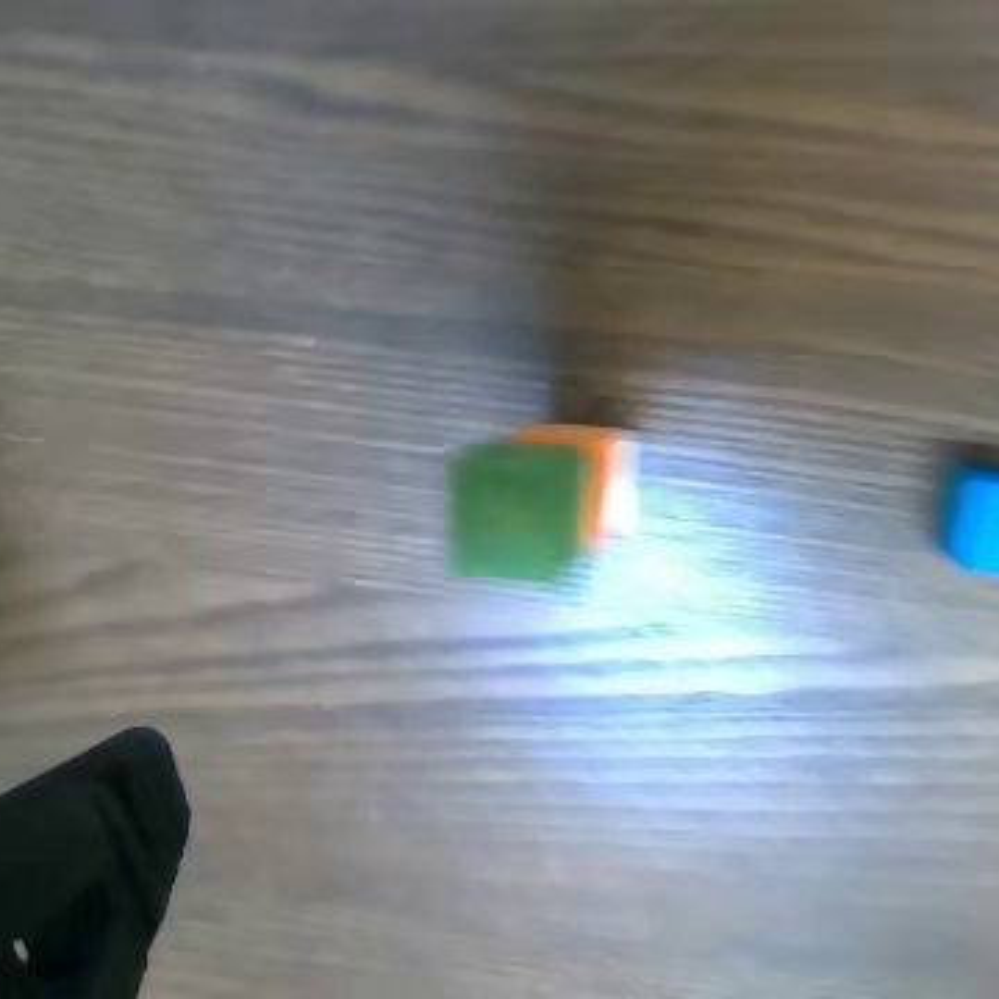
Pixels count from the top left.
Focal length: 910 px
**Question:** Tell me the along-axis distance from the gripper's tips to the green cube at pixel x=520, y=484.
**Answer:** I'd say 8.5 centimeters.

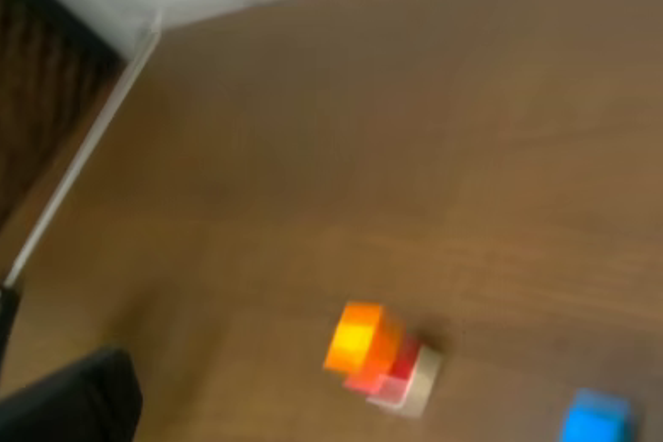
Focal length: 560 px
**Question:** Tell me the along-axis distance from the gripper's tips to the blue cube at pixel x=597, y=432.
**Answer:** I'd say 11.1 centimeters.

